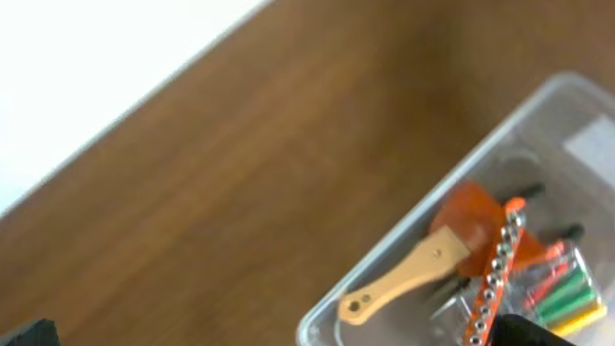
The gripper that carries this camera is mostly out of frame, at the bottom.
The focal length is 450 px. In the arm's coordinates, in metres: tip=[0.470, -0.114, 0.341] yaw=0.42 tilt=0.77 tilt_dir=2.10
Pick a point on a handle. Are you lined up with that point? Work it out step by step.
Handle: pixel (437, 254)
Where the gripper would land if lowered vertically: (315, 330)
Offset right in the picture ≈ 0.109 m
Offset up in the picture ≈ 0.066 m
Picture right, in the arm's axes = (cos(yaw), sin(yaw)) = (cos(0.42), sin(0.42)) = (0.913, 0.408)
Picture up, in the arm's axes = (-sin(yaw), cos(yaw)) = (-0.408, 0.913)
Move = offset right · picture right + offset up · picture up = 0.109 · (0.913, 0.408) + 0.066 · (-0.408, 0.913) = (0.073, 0.105) m
Goal = tip + move = (0.470, -0.114) + (0.073, 0.105) = (0.543, -0.009) m
Distance to move = √(0.073² + 0.105²) = 0.128 m
Lined up (within 0.02 m)? 0.128 ≥ 0.02, so no
